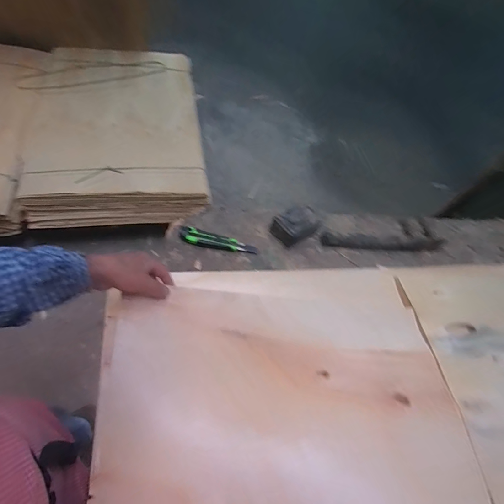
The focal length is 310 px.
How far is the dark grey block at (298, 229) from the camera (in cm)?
78.4
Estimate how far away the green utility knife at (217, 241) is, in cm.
76.1
